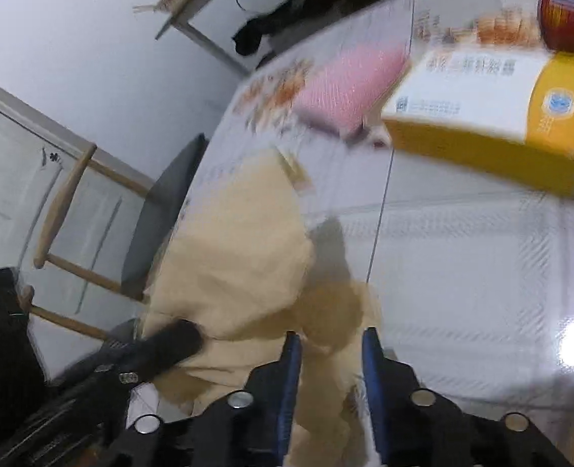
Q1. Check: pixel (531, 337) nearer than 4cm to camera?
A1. No.

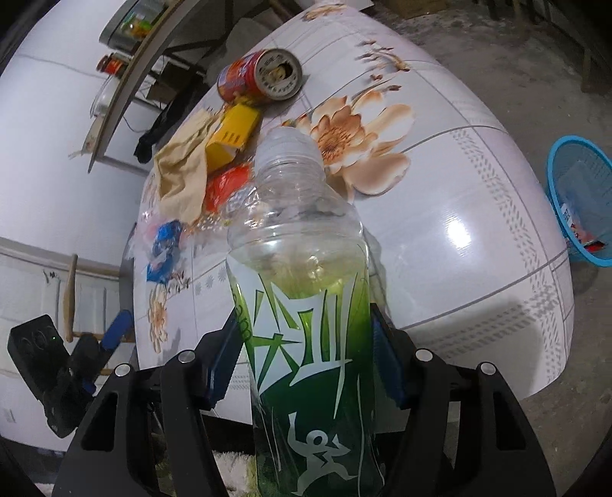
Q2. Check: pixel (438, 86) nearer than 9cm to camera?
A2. No.

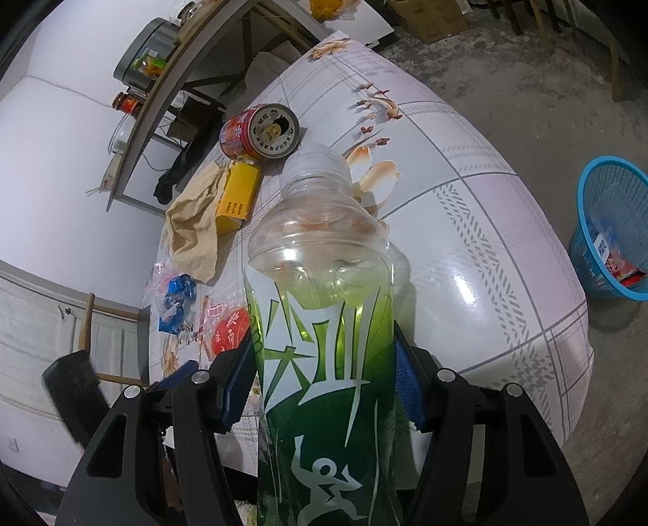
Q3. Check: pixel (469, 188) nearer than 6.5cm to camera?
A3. No.

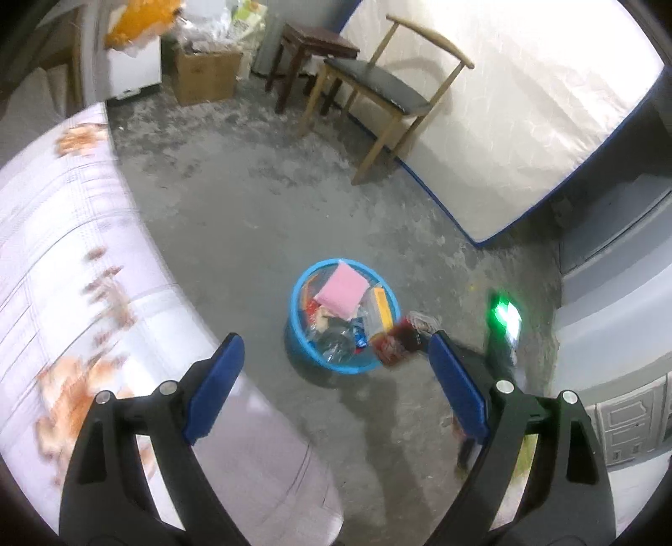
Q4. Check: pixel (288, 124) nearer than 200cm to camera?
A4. Yes.

